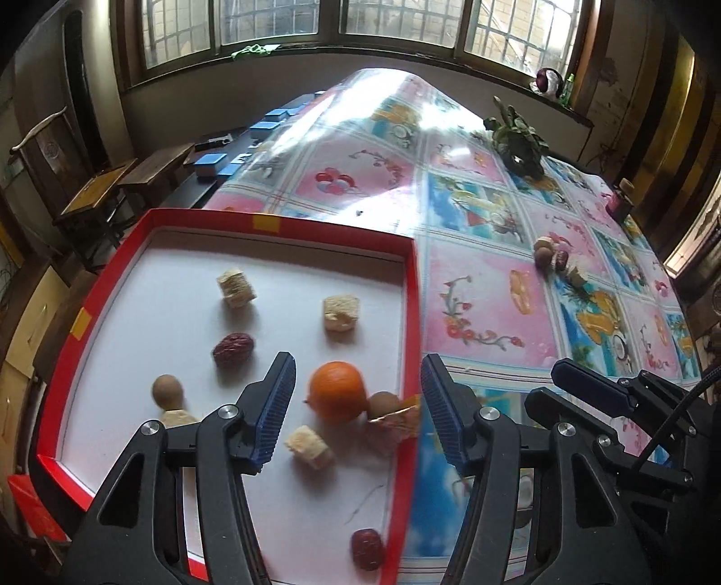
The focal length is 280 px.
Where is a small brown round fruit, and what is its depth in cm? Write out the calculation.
Pixel: (384, 403)
Endpoints: (366, 409), (398, 397)
Size in pixels = sqrt((398 - 366)**2 + (409 - 397)**2) = 34 px
Real size ~ 1.9 cm
Depth = focal length * real size / size in pixels = 280 * 1.9 / 34 = 15.6 cm
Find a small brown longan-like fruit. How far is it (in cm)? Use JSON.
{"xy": [166, 386], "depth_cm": 13.1}
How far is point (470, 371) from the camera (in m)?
0.187
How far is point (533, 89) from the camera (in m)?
0.853
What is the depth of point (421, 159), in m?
0.364
